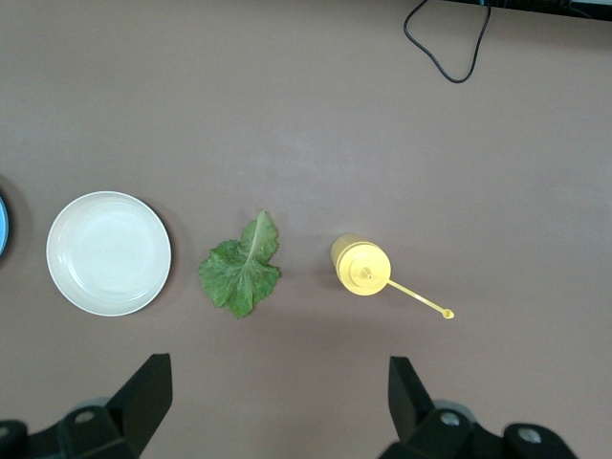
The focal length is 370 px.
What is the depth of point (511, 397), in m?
0.61
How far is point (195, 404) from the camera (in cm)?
61.7
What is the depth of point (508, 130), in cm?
58.8
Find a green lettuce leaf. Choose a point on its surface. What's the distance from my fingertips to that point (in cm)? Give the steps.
Where the fingertips would meet: at (283, 365), depth ≈ 16.4 cm
Green lettuce leaf: at (240, 268), depth ≈ 58.6 cm
Forward = object depth - fingertip depth = 58.6 - 16.4 = 42.2 cm
Right of the fingertips ≈ -9.6 cm
Down from the fingertips ≈ -0.1 cm
Straight-line distance = √(forward² + right² + down²) = √(42.2² + (-9.6)² + (-0.1)²) = 43.3 cm
